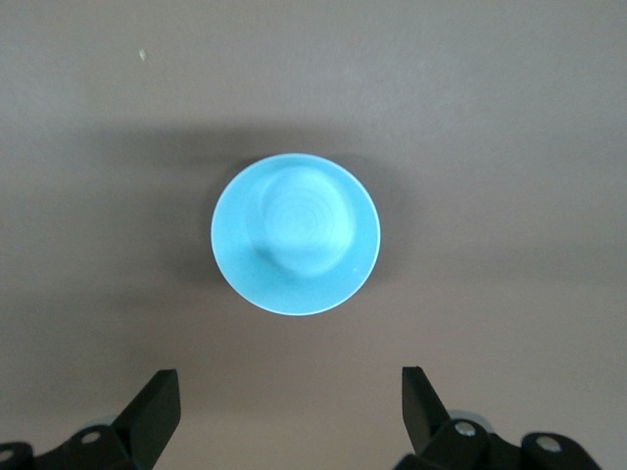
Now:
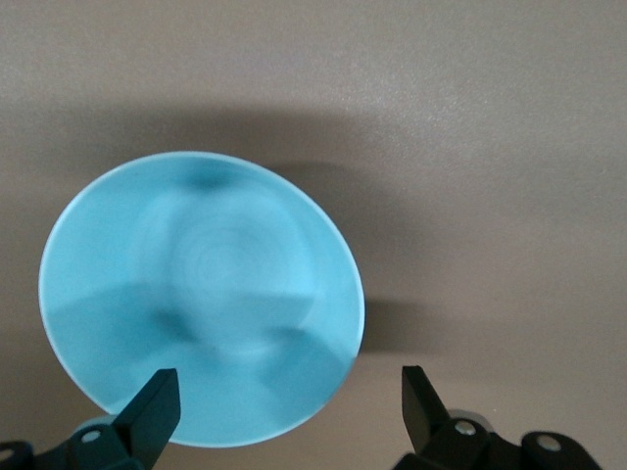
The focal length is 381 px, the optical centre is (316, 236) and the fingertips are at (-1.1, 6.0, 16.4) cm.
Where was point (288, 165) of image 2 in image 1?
[332, 156]
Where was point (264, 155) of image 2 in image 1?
[319, 150]
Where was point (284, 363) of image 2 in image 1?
[331, 279]
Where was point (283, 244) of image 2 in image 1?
[331, 207]
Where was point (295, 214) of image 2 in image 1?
[338, 187]
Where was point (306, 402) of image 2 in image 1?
[342, 295]
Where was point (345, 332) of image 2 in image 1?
[365, 261]
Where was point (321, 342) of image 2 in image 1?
[351, 267]
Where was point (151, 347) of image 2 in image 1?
[259, 271]
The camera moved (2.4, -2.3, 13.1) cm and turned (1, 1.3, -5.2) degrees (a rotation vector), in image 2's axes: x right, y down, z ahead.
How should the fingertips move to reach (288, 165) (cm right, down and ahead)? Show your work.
Match in image 1: (332, 156)
Lens distortion: small
With the camera's turn undone = (332, 156) rotated by (-1, -1.3, 5.2) degrees = (330, 164)
Parallax in x = 330 − 288 = 42 px
Pixels from centre = 330 − 316 = 14 px
Depth = (focal length × move right − pixels from centre × move ahead) ÷ parallax = (381 × 2.4 − 14 × 13.1) ÷ 42 = (914.4 − 183.4) ÷ 42 = 731 ÷ 42 = 17.4 cm
Right of the camera = (x − centre x) × depth ÷ focal length = (288 − 316) × 17.4 ÷ 381 = -1.3 cm
Down from the camera = (y − centre y) × depth ÷ focal length = (165 − 236) × 17.4 ÷ 381 = -3.2 cm
From the fingertips = (right, down, depth) − fingertips = (-1.3, -3.2, 17.4) − (-1.1, 6.0, 16.4) = (-0.2, -9.2, 1.0) cm
Would the fingertips close on that exact spot? no
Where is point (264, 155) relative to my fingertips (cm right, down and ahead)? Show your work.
Match in image 1: (319, 150)
Lens distortion: small
With the camera's turn undone = (319, 150) rotated by (-1, -1.3, 5.2) degrees = (318, 157)
Parallax in x = 318 − 264 = 54 px
Pixels from centre = 318 − 316 = 2 px
Depth = (focal length × move right − pixels from centre × move ahead) ÷ parallax = (381 × 2.4 − 2 × 13.1) ÷ 54 = (914.4 − 26.2) ÷ 54 = 888.2 ÷ 54 = 16.4 cm
Right of the camera = (x − centre x) × depth ÷ focal length = (264 − 316) × 16.4 ÷ 381 = -2.2 cm
Down from the camera = (y − centre y) × depth ÷ focal length = (155 − 236) × 16.4 ÷ 381 = -3.5 cm
From the fingertips = (right, down, depth) − fingertips = (-2.2, -3.5, 16.4) − (-1.1, 6.0, 16.4) = (-1.1, -9.5, 0.0) cm
Would the fingertips close on that exact spot? no
